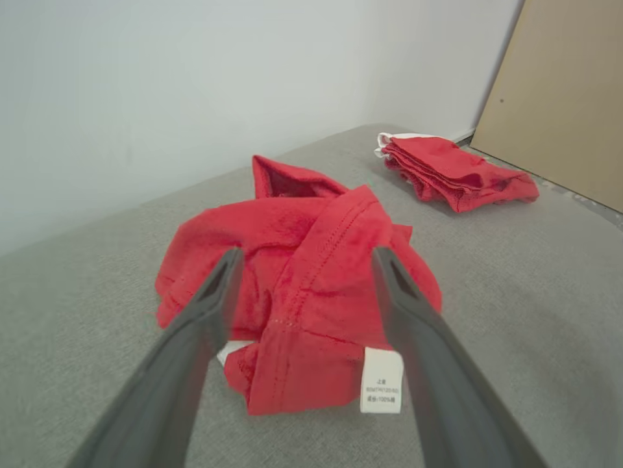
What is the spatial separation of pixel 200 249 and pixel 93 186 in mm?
369

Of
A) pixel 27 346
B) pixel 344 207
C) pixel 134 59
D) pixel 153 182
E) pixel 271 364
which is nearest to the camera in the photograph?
pixel 271 364

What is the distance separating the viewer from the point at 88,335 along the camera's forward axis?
0.230 m

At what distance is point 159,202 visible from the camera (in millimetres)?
388

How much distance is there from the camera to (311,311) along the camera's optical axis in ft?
0.568

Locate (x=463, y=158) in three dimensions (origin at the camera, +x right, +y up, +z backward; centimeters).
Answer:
(22.5, 11.1, -47.0)

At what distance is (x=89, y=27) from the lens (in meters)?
0.385

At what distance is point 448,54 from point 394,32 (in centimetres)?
28.7

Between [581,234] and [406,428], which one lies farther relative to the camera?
[581,234]

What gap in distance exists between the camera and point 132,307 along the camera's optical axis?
0.831ft

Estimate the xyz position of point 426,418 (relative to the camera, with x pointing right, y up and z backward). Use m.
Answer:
(0.025, -0.040, -0.065)

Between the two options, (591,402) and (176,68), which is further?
(176,68)

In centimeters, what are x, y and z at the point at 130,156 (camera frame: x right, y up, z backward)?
(-28.4, 12.1, -49.0)

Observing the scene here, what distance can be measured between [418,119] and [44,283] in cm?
100.7

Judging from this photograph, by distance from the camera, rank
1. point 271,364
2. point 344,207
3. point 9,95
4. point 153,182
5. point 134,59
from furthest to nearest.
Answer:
point 153,182
point 134,59
point 9,95
point 344,207
point 271,364

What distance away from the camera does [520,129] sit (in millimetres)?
1187

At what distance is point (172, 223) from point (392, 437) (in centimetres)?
29.6

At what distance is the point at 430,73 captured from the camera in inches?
36.16

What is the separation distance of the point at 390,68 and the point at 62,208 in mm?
763

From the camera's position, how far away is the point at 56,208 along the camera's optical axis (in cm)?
45.1

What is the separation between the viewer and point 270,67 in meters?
0.580

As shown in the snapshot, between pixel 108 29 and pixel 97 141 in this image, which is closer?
pixel 108 29

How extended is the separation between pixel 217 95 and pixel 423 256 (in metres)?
0.433
